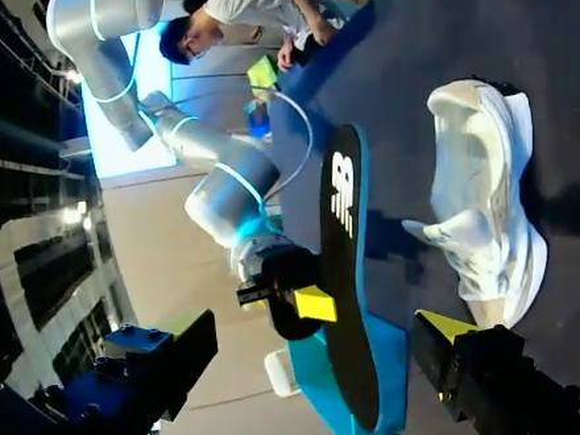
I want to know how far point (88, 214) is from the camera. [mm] About 4933 millimeters
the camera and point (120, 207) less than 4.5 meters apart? Yes
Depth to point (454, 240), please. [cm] About 19.1 centimeters
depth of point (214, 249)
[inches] About 96.8 inches
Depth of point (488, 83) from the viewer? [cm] About 24.5 centimeters
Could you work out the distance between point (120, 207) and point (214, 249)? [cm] About 92.8 centimeters
